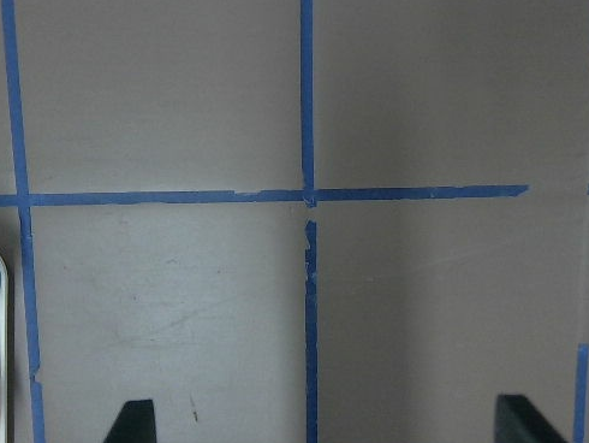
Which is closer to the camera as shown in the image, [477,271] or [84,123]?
[84,123]

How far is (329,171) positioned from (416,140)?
0.077 metres

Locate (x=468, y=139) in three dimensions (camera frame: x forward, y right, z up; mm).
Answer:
(467, 145, 69)

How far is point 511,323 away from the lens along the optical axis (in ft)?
1.622

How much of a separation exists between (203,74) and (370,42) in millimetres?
139

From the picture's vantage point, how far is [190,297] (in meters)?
0.479

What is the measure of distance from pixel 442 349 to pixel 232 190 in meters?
0.231

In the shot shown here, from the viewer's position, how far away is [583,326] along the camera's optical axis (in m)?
0.498

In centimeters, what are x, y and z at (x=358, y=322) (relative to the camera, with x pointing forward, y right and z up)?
(48.8, 5.6, -8.7)

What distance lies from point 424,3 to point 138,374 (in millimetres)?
397

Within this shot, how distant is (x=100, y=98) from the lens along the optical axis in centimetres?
45.0

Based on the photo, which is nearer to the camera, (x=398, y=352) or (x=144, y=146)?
(x=144, y=146)

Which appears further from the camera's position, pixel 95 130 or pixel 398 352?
pixel 398 352

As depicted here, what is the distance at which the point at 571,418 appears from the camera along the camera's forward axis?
1.677 feet

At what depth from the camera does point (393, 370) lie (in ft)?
1.630

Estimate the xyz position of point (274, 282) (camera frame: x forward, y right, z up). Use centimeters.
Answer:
(48.0, -1.7, -5.2)

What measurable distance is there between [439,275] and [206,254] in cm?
20.1

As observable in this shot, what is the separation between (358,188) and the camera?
47.0 cm

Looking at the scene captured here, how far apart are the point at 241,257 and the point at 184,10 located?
20.8 cm

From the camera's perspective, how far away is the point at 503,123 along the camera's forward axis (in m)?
0.467

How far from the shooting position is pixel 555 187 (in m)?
0.477
